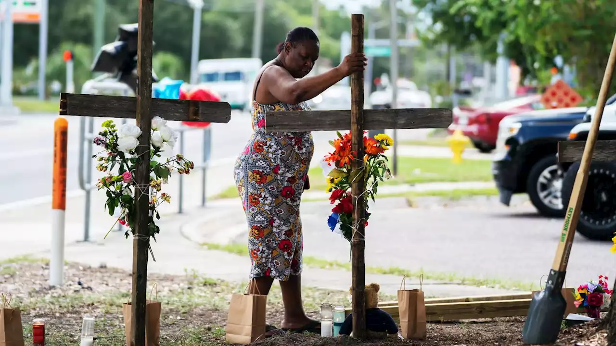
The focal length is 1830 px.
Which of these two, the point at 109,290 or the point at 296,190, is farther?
the point at 109,290

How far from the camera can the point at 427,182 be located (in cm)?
3185

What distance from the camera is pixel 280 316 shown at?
490 inches

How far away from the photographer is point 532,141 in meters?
23.2

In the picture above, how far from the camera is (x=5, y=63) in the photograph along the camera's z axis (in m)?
67.8

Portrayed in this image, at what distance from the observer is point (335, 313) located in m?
10.2

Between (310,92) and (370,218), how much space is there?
14.7 metres

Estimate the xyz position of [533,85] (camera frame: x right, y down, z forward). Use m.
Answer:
(7.11, -2.75, 57.54)

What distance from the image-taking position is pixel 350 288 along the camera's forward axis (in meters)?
9.83

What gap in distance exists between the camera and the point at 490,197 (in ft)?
93.7

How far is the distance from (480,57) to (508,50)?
915 cm

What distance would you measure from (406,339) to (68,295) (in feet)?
14.3

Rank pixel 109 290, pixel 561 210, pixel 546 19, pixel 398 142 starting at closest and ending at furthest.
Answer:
1. pixel 109 290
2. pixel 561 210
3. pixel 546 19
4. pixel 398 142

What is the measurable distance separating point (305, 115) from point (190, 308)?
367 cm

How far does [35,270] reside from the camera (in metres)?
15.6

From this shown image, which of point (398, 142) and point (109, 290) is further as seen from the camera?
point (398, 142)

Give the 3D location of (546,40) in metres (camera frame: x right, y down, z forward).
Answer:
(4.06, -2.25, 31.10)

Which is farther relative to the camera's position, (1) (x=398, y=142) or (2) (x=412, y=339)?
(1) (x=398, y=142)

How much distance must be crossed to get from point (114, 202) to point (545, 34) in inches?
870

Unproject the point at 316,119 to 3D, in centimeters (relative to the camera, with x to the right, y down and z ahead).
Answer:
(4, -28, 959)

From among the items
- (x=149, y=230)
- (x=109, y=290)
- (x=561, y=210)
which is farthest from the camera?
(x=561, y=210)

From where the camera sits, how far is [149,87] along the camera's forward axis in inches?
361

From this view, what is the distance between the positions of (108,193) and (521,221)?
48.3 feet
